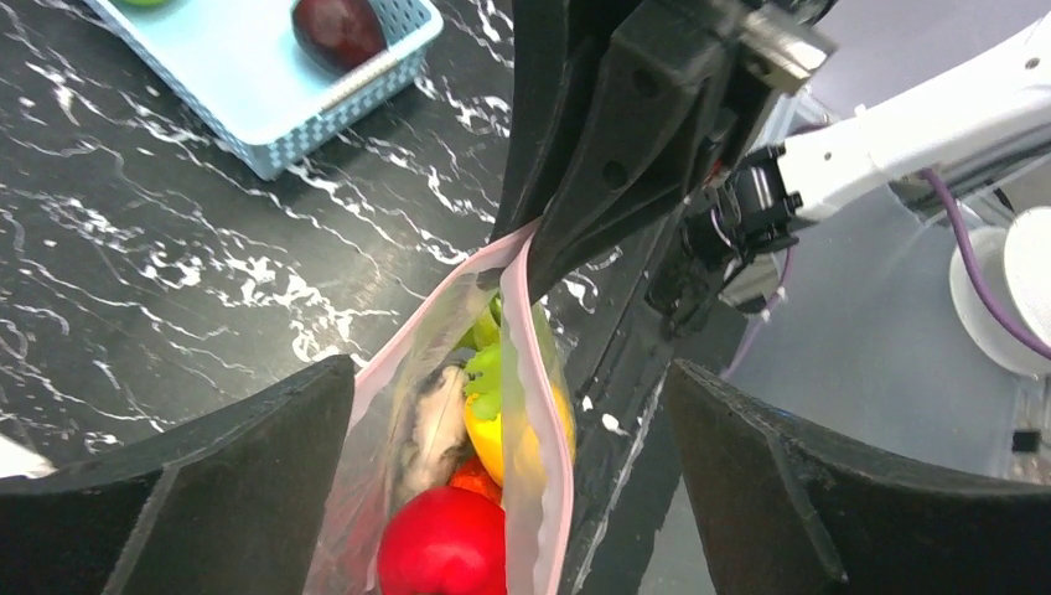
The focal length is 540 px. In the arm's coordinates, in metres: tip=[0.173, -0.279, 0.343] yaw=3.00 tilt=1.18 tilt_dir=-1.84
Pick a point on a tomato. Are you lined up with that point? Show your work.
Tomato: at (448, 546)
Going straight down, the gripper lands at: (399, 429)
Error right in the picture ≈ 0.014 m
Error up in the picture ≈ -0.069 m
Picture right, in the arm's axes = (cos(yaw), sin(yaw)) = (cos(3.00), sin(3.00)) = (-0.990, 0.141)
Picture up, in the arm's axes = (-sin(yaw), cos(yaw)) = (-0.141, -0.990)
Move = error right * picture right + error up * picture up = 0.014 * (-0.990, 0.141) + (-0.069) * (-0.141, -0.990) = (-0.004, 0.070) m
Goal = tip + move = (0.173, -0.279) + (-0.004, 0.070) = (0.169, -0.209) m
Distance to move = sqrt((-0.004)^2 + 0.070^2) = 0.070 m
Lined up (within 0.02 m)? 0.070 >= 0.02, so no
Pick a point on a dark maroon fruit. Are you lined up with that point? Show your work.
Dark maroon fruit: at (337, 27)
Going straight down, the gripper lands at: (399, 429)
Error right in the picture ≈ -0.080 m
Error up in the picture ≈ 0.335 m
Picture right, in the arm's axes = (cos(yaw), sin(yaw)) = (cos(3.00), sin(3.00)) = (-0.990, 0.141)
Picture up, in the arm's axes = (-sin(yaw), cos(yaw)) = (-0.141, -0.990)
Move = error right * picture right + error up * picture up = -0.080 * (-0.990, 0.141) + 0.335 * (-0.141, -0.990) = (0.032, -0.343) m
Goal = tip + move = (0.173, -0.279) + (0.032, -0.343) = (0.205, -0.622) m
Distance to move = sqrt(0.032^2 + (-0.343)^2) = 0.344 m
Lined up (within 0.02 m)? 0.344 >= 0.02, so no
